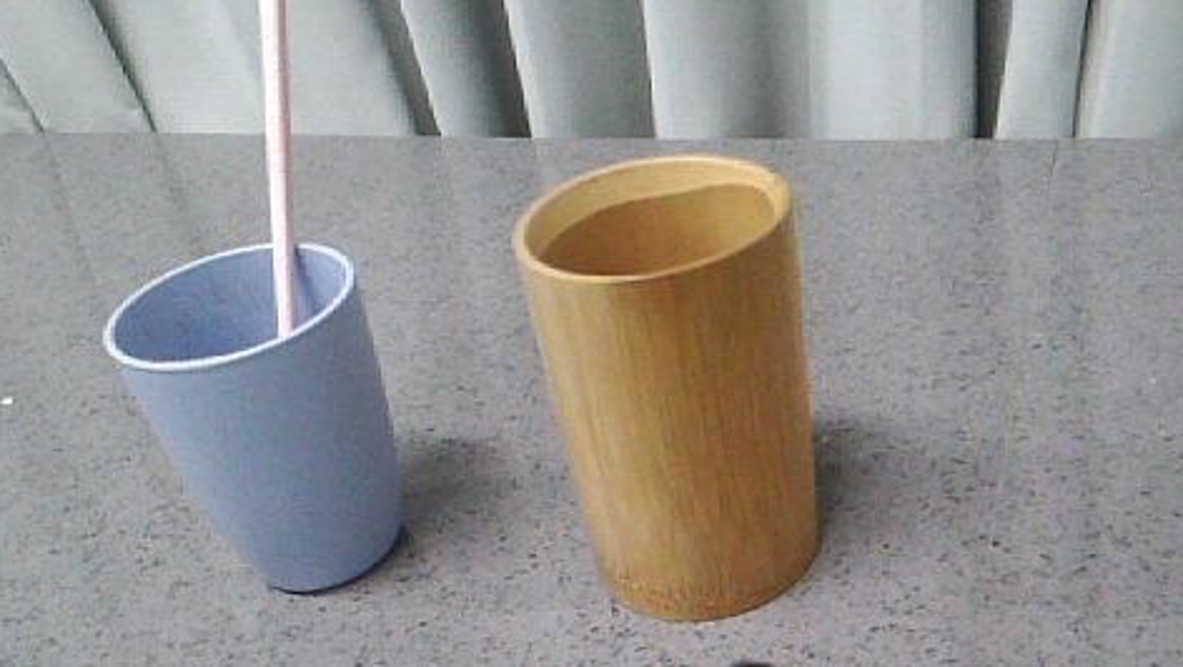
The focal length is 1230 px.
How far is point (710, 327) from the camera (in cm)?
33.7
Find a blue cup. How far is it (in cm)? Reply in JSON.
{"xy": [266, 414], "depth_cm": 37.9}
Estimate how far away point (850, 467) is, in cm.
45.9
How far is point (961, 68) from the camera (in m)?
0.68
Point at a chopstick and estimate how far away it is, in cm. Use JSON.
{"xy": [276, 119], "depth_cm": 40.6}
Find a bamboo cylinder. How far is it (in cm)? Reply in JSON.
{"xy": [670, 382], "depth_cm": 34.3}
